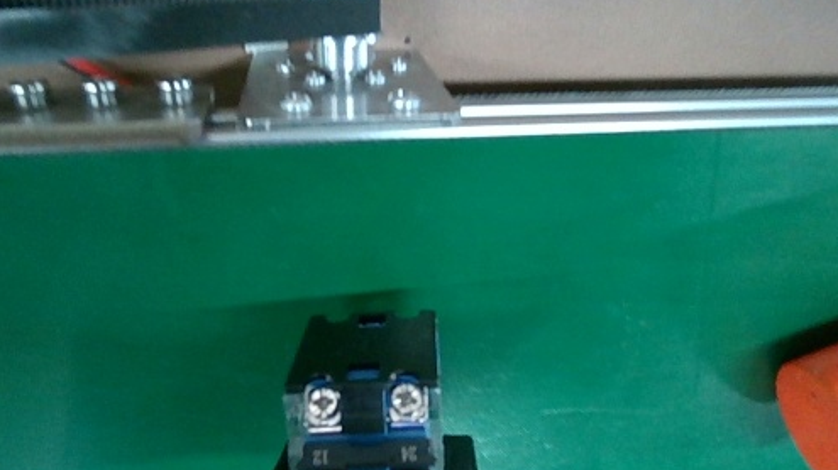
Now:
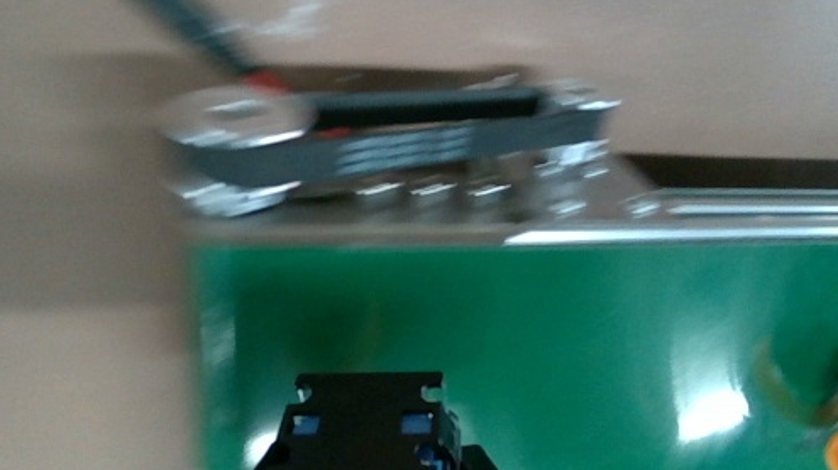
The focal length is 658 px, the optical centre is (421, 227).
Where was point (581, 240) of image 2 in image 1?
[305, 140]
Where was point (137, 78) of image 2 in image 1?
out of view
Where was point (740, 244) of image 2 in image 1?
[555, 142]
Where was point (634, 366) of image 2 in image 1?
[459, 321]
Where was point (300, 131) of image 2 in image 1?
out of view
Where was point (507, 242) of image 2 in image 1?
[195, 144]
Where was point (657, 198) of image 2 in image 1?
[446, 97]
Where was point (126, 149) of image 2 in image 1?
out of view
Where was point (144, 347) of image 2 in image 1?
out of view
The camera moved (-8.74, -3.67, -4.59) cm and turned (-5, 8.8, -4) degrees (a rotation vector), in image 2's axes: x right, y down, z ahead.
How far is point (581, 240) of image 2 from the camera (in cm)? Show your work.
Same point in image 1: (305, 140)
Lens distortion: small
Without the rotation = (305, 140) rotated by (5, -8.8, 4) degrees = (203, 64)
Shift in x = 203 - 581 = -378 px
Pixels from centre = 203 - 421 = -218 px
Depth = (focal length × move right - pixels from centre × move ahead) / shift = (658 × (-8.74) - (-218) × (-4.59)) / (-378) = (-5750.92 - 1000.62) / (-378) = -6751.54 / (-378) = 17.9 cm
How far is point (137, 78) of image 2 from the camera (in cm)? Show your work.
Same point in image 1: out of view, so can't triangulate
Estimated depth ≈ 18.9 cm
